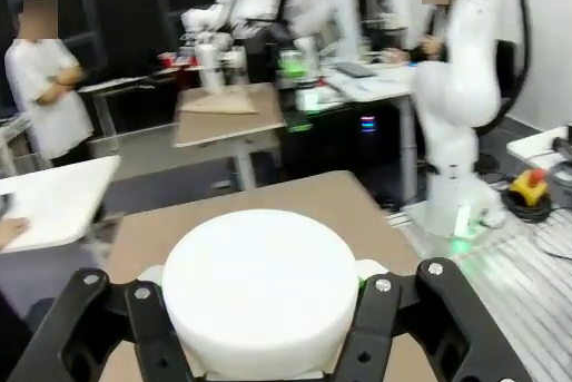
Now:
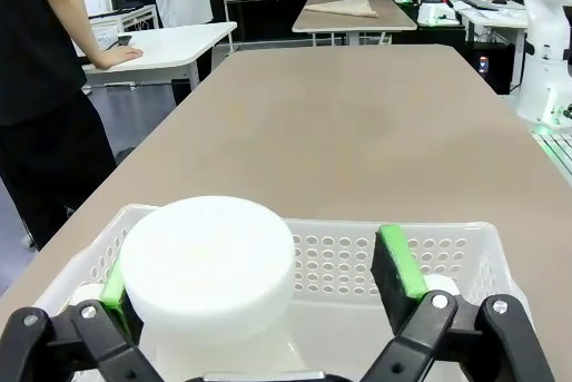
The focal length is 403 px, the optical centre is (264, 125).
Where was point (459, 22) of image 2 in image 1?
[342, 103]
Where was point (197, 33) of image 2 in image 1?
[80, 181]
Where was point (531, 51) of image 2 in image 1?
[435, 170]
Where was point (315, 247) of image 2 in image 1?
out of view
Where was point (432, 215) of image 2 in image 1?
out of view
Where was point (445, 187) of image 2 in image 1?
out of view
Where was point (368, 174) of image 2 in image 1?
out of view
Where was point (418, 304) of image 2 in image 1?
on the gripper
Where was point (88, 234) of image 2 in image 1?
out of view
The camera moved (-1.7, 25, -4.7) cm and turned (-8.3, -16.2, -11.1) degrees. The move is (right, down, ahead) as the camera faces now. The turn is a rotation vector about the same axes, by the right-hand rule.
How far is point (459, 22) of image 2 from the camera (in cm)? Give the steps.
Match in image 1: (342, 103)
Lens distortion: too large to triangulate
Depth by eye ≈ 176.1 cm
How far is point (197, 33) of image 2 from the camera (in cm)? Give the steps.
Match in image 1: (80, 181)
Lens distortion: too large to triangulate
Depth by eye ≈ 143.6 cm
